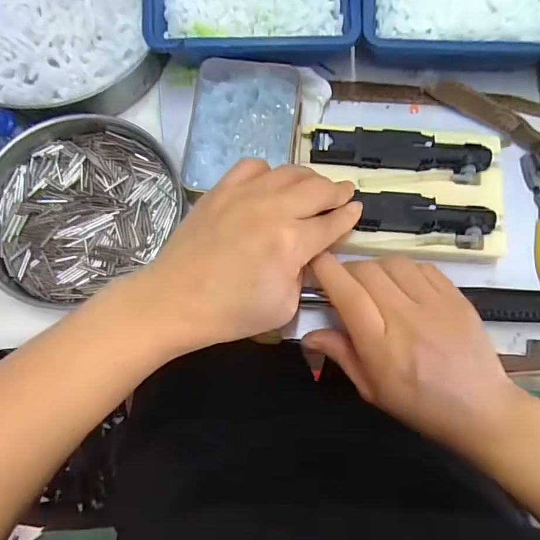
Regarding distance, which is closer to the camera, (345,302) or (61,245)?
(345,302)

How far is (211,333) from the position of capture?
0.21m

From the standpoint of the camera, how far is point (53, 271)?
0.29m

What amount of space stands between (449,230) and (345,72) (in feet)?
0.51

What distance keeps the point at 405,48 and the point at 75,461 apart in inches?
24.79

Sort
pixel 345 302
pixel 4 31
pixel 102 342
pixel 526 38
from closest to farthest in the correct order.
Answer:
pixel 102 342, pixel 345 302, pixel 526 38, pixel 4 31

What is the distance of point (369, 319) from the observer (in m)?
0.23

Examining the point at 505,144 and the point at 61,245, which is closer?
the point at 61,245

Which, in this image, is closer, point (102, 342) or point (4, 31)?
point (102, 342)

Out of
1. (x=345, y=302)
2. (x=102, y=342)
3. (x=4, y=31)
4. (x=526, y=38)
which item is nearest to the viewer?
(x=102, y=342)

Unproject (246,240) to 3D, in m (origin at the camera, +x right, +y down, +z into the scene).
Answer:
(-0.012, -0.014, 0.207)

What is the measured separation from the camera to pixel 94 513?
0.58m

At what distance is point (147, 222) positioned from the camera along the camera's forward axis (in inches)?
11.48

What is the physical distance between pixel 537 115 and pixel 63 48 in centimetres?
35.6

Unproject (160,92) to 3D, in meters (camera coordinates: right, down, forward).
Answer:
(-0.086, -0.139, 0.331)

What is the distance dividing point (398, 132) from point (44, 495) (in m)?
0.62

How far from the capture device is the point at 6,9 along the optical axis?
1.029 feet

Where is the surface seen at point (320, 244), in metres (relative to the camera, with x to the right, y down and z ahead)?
(0.028, -0.014, 0.235)

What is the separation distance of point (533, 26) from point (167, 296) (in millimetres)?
290

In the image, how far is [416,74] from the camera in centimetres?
33.1

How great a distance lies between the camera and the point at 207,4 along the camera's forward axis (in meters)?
0.30

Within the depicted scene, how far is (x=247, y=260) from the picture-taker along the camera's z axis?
0.673ft

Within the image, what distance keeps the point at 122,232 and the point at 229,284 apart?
4.88 inches
